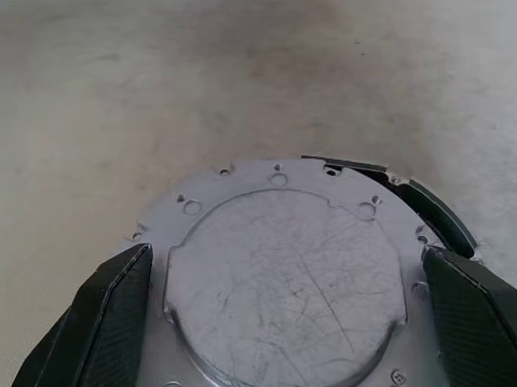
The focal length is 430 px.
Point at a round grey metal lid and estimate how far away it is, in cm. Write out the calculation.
Pixel: (291, 342)
Opposite edges: (150, 307), (429, 307)
Apparent size = 429 - 150 = 279 px
Actual size ≈ 6.2 cm
Distance from the camera = focal length * actual size / apparent size = 430 * 6.2 / 279 = 9.6 cm
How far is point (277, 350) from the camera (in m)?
0.087
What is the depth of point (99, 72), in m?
0.223
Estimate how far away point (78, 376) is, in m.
0.064
